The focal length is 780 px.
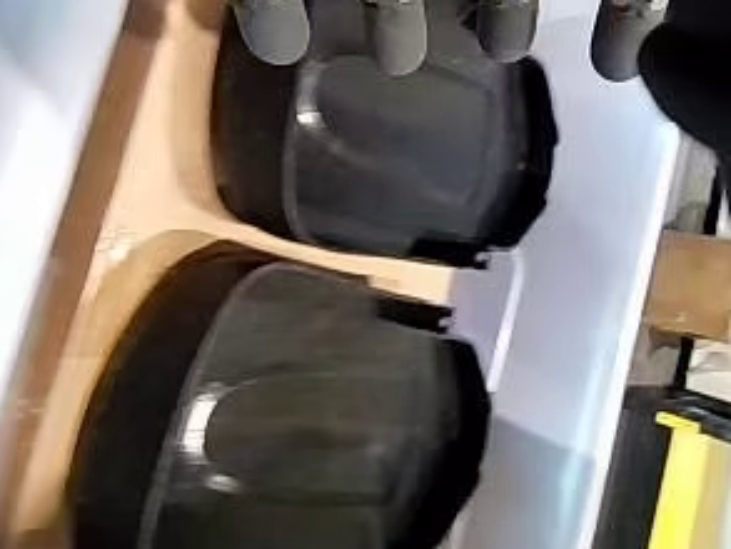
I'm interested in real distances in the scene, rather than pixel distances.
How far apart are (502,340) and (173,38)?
0.974ft

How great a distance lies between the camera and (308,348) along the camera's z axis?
34.9 cm

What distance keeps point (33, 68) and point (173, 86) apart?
99 mm

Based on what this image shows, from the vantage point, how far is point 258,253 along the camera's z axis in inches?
12.31

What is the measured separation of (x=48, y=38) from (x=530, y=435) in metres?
0.386

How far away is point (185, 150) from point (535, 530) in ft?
1.077

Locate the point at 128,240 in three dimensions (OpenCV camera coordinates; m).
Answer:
(-0.080, -0.012, 0.275)

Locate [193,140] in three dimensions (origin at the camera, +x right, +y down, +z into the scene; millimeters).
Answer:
(-61, -48, 282)

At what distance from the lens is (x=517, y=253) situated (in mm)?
489

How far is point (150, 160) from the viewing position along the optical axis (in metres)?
0.273

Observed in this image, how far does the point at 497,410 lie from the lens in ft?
1.620

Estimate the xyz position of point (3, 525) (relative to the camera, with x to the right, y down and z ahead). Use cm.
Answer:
(-11.7, 8.1, 27.5)

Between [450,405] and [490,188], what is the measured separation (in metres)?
0.127

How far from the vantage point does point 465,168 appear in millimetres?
391

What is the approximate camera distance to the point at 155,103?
0.883 ft

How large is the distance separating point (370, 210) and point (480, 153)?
84mm

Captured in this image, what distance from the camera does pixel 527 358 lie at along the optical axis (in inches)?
19.20

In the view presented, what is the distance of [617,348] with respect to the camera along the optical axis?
474 mm
